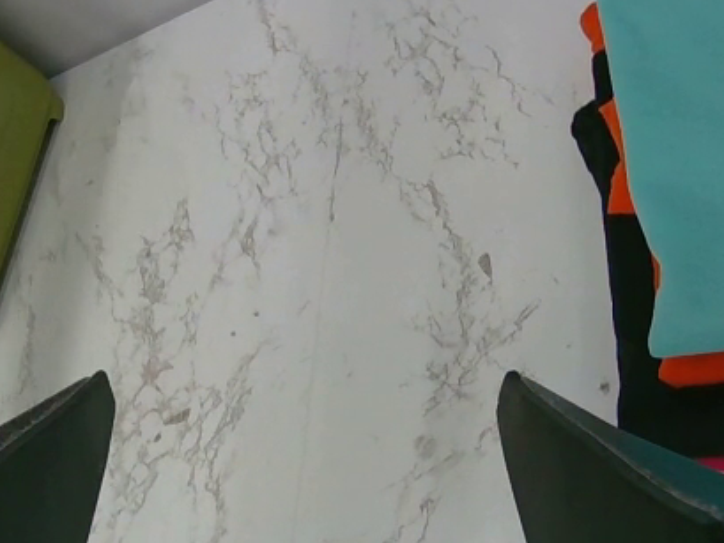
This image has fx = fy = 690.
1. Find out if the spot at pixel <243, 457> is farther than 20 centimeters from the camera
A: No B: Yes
B
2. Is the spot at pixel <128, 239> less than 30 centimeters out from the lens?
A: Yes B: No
B
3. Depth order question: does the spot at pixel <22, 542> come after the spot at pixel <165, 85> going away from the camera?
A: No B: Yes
A
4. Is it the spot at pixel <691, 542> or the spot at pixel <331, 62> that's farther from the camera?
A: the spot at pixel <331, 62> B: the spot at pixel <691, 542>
A
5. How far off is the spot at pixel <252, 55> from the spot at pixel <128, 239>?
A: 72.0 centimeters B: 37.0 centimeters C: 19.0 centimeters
C
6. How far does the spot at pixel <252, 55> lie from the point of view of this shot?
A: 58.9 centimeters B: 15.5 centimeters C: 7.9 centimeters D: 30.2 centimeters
A
